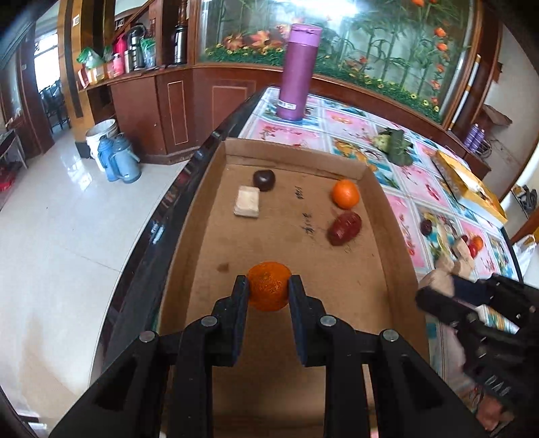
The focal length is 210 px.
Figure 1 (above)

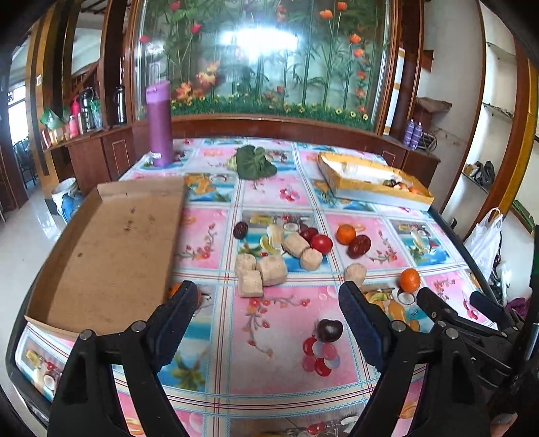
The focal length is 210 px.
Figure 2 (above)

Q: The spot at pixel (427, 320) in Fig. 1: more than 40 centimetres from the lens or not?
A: no
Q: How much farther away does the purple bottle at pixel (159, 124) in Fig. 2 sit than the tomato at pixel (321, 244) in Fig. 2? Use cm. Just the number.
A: 13.8
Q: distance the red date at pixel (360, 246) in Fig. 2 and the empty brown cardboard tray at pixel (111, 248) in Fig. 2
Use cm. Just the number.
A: 36.7
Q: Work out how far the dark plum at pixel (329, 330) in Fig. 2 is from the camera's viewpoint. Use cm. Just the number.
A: 17.8
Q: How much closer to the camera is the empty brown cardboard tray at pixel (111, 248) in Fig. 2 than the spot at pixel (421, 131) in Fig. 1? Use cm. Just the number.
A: 80.6
